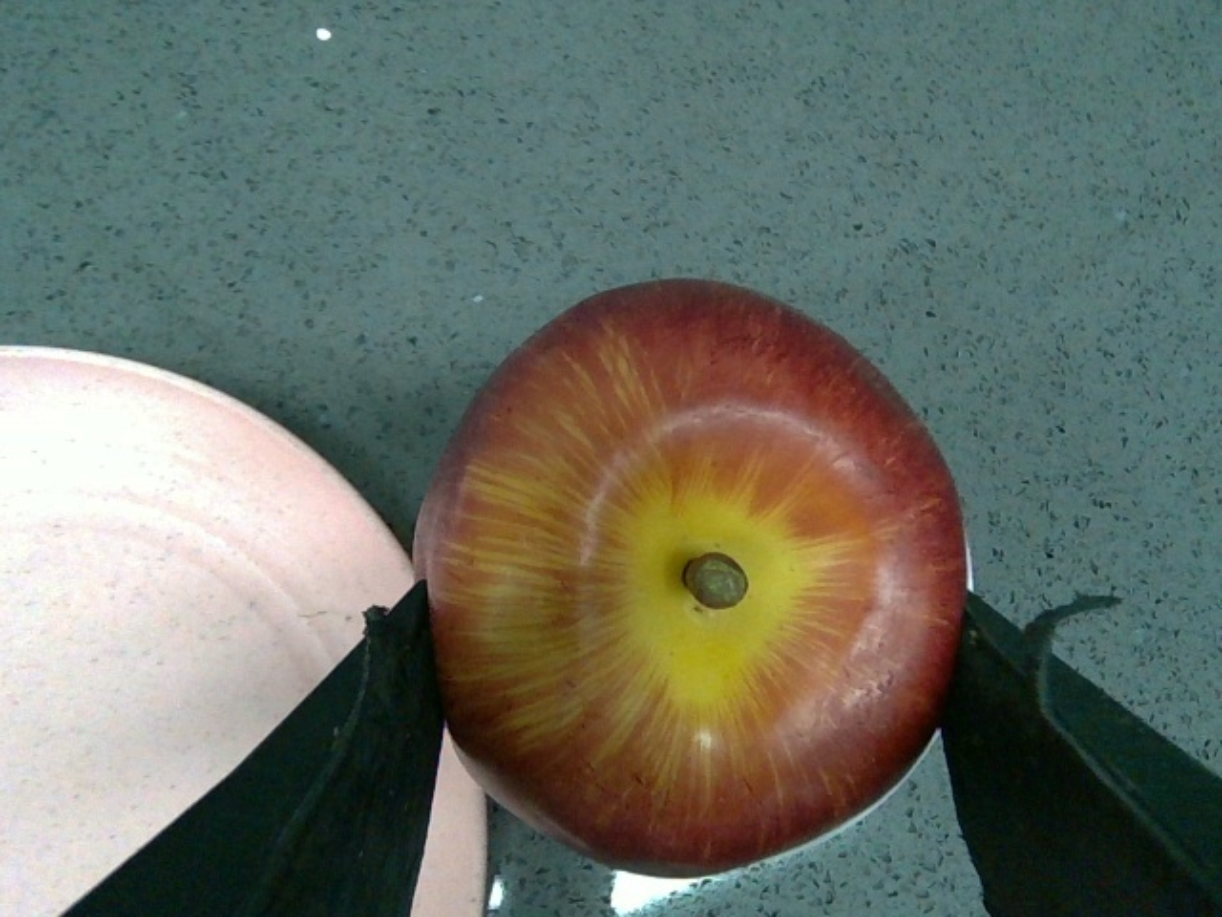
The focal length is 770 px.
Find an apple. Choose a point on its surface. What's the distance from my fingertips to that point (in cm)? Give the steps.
Where the fingertips would meet: at (686, 608), depth ≈ 10.2 cm
Apple: at (694, 564), depth ≈ 8.5 cm
Forward = object depth - fingertip depth = 8.5 - 10.2 = -1.7 cm
Right of the fingertips ≈ -0.1 cm
Down from the fingertips ≈ -0.8 cm
Straight-line distance = √(forward² + right² + down²) = √((-1.7)² + (-0.1)² + (-0.8)²) = 1.9 cm
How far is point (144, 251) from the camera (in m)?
0.214
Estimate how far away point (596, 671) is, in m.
0.084
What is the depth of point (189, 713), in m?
0.177
